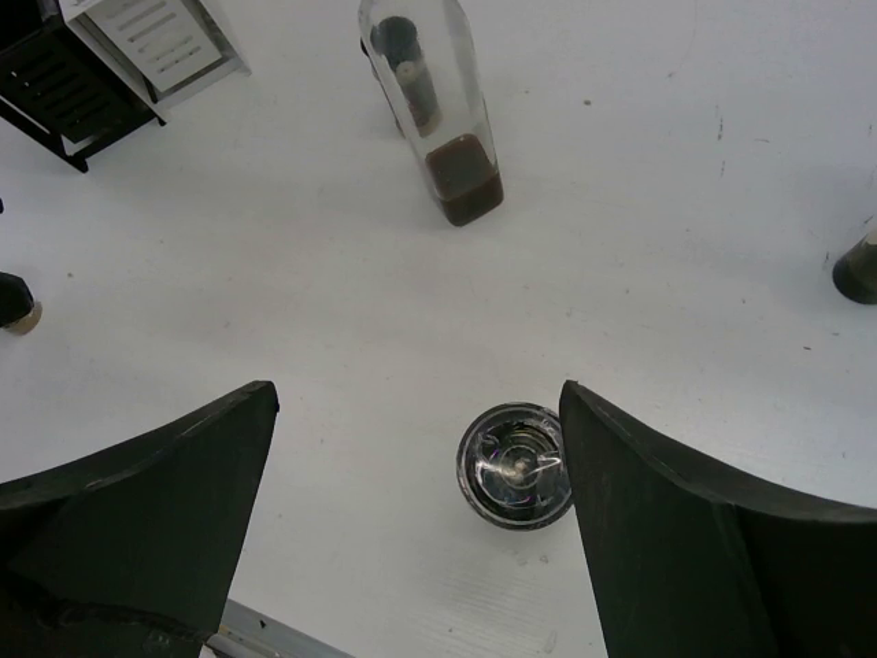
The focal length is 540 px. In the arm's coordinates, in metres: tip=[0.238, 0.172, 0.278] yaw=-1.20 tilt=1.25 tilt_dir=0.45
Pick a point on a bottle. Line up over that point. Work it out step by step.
Bottle: pixel (418, 40)
Going straight down, the gripper lands at: (487, 459)
Error right in the image ≈ -0.021 m
Error up in the image ≈ 0.213 m
Image right, in the arm's axes = (cos(yaw), sin(yaw)) = (cos(-1.20), sin(-1.20)) = (0.362, -0.932)
Image up, in the arm's axes = (-sin(yaw), cos(yaw)) = (0.932, 0.362)
Move = error right × image right + error up × image up = -0.021 × (0.362, -0.932) + 0.213 × (0.932, 0.362) = (0.191, 0.097) m
Target = tip + move = (0.238, 0.172) + (0.191, 0.097) = (0.429, 0.269) m
Distance to move = √(0.191² + 0.097²) = 0.214 m
Lined up before the move (within 0.02 m)? 0.214 ≥ 0.02, so no
